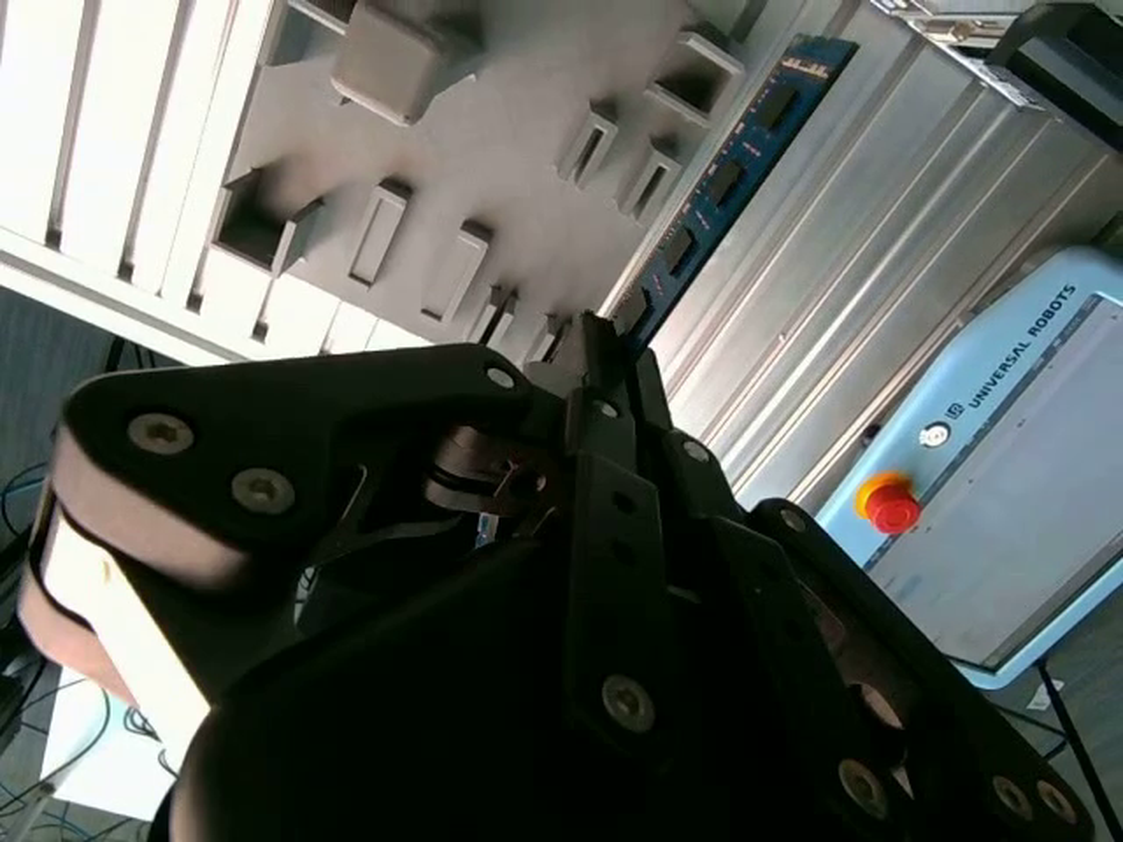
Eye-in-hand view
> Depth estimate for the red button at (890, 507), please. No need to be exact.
Approx. 16 in
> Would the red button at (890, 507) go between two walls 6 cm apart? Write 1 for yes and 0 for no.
1
